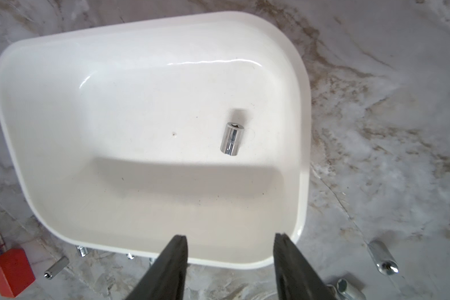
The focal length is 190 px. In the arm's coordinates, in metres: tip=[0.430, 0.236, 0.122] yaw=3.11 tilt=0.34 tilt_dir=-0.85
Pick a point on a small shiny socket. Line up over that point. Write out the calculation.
Small shiny socket: pixel (234, 129)
Going straight down, the gripper lands at: (256, 166)
Offset right in the picture ≈ -0.021 m
Offset up in the picture ≈ 0.035 m
Picture right, in the arm's axes = (cos(yaw), sin(yaw)) = (cos(3.11), sin(3.11)) = (-1.000, 0.032)
Picture up, in the arm's axes = (-sin(yaw), cos(yaw)) = (-0.032, -1.000)
Move = offset right × picture right + offset up × picture up = -0.021 × (-1.000, 0.032) + 0.035 × (-0.032, -1.000) = (0.020, -0.036) m
New position = tip + move = (0.430, 0.236) + (0.020, -0.036) = (0.450, 0.200) m
Length of the move = √(0.020² + (-0.036)²) = 0.041 m
Already lined up (within 0.02 m)? 0.041 ≥ 0.02, so no
